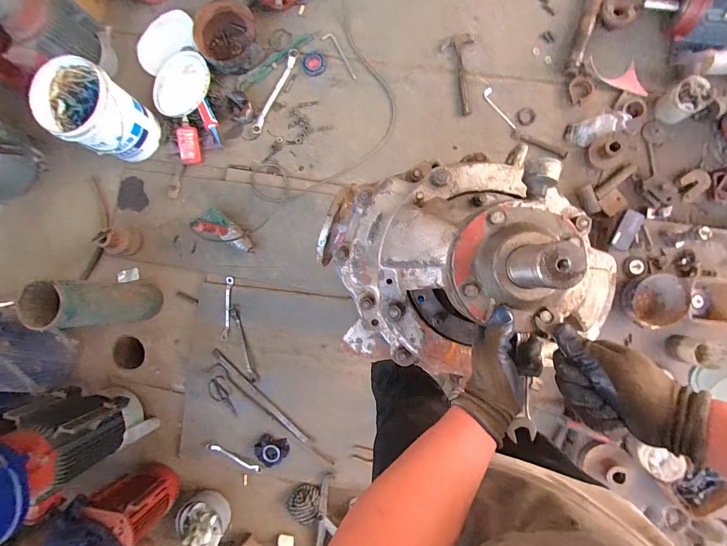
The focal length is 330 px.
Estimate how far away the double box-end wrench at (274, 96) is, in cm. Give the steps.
Opposite edges: (296, 51), (254, 134)
True size across the view ≈ 39.9 cm
Size in the image = √((296 − 254)² + (134 − 51)²) = 93 px
Distance = focal length × true size / size in the image = 330 × 39.9 / 93 = 141.6 cm
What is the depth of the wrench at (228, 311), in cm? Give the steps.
Opposite edges: (229, 276), (226, 339)
True size across the view ≈ 26.6 cm
Size in the image = √((229 − 226)² + (339 − 276)²) = 63 px
Distance = focal length × true size / size in the image = 330 × 26.6 / 63 = 139.3 cm
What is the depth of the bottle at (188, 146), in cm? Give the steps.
Opposite edges: (183, 121), (191, 165)
True size across the view ≈ 18.9 cm
Size in the image = √((191 − 183)² + (165 − 121)²) = 45 px
Distance = focal length × true size / size in the image = 330 × 18.9 / 45 = 138.6 cm
